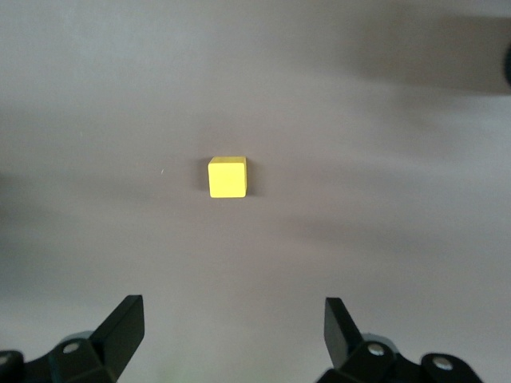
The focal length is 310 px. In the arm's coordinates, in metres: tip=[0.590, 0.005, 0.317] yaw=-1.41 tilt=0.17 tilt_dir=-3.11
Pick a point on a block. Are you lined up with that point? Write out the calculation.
Block: at (228, 175)
Going straight down, the gripper lands at: (252, 172)
Offset right in the picture ≈ -0.031 m
Offset up in the picture ≈ 0.006 m
Picture right, in the arm's axes = (cos(yaw), sin(yaw)) = (cos(-1.41), sin(-1.41)) = (0.160, -0.987)
Picture up, in the arm's axes = (-sin(yaw), cos(yaw)) = (0.987, 0.160)
Move = offset right * picture right + offset up * picture up = -0.031 * (0.160, -0.987) + 0.006 * (0.987, 0.160) = (0.001, 0.032) m
Target = tip + move = (0.590, 0.005) + (0.001, 0.032) = (0.591, 0.037) m
Distance to move = sqrt(0.001^2 + 0.032^2) = 0.032 m
Lined up (within 0.02 m)? 0.032 >= 0.02, so no
